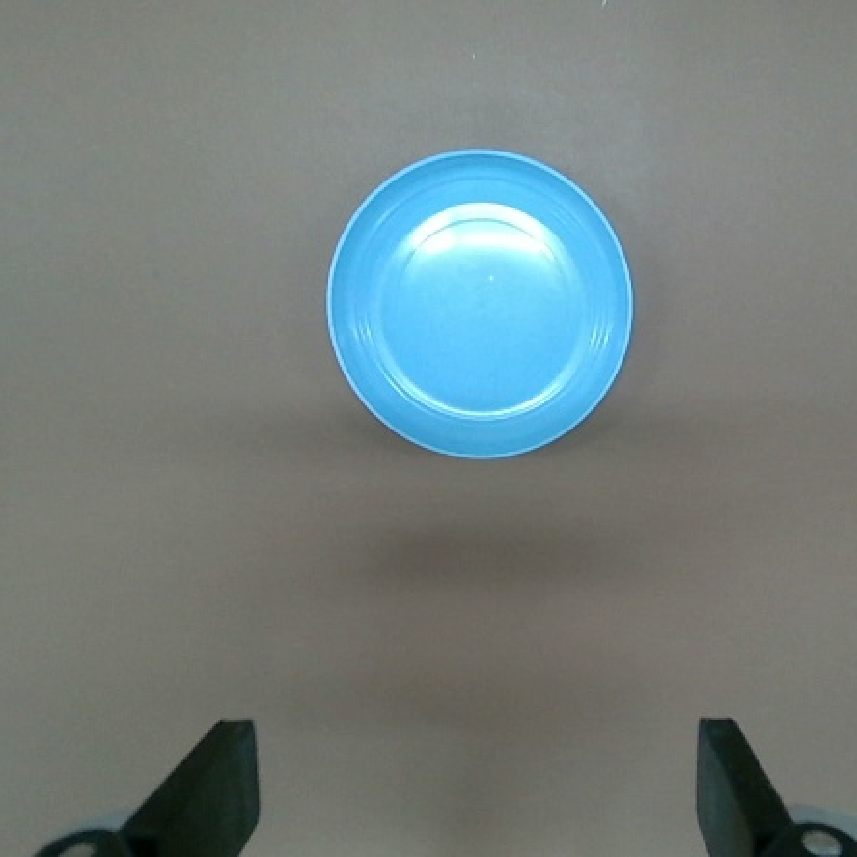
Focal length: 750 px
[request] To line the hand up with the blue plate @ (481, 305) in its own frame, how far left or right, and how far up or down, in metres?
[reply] You'd move 0.021 m left and 0.130 m up.
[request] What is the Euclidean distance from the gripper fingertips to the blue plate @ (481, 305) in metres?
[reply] I estimate 0.375 m.
